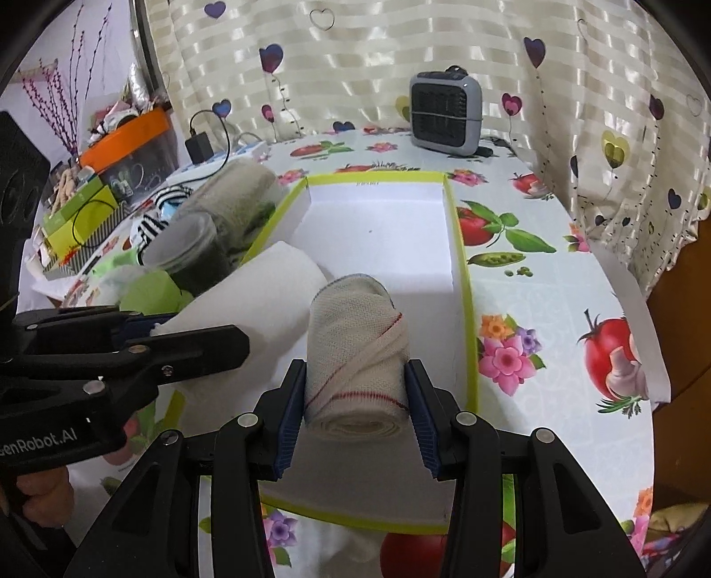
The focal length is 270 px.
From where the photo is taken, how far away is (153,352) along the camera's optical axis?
0.078 meters

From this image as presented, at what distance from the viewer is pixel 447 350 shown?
0.511 feet

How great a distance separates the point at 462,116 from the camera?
30.1cm

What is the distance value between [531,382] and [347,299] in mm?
120

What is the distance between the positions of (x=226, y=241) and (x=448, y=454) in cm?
24.1

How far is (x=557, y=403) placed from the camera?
11.9 cm

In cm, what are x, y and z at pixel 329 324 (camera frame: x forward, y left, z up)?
(11.3, 1.0, -1.1)

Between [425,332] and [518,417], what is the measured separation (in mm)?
79

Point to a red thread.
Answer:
[367,395]

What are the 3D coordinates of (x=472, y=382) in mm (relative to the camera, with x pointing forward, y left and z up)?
(112, -54, -38)

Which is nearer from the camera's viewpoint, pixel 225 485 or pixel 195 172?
pixel 225 485

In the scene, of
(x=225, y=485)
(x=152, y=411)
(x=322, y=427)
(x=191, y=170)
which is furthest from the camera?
(x=191, y=170)

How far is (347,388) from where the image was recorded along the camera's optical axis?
3.72 inches

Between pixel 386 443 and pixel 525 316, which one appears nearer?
pixel 386 443

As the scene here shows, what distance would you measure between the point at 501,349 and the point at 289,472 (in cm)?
14.3

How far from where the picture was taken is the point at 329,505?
0.107 metres

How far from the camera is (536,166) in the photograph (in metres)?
0.437

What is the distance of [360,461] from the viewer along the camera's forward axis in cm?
12.1
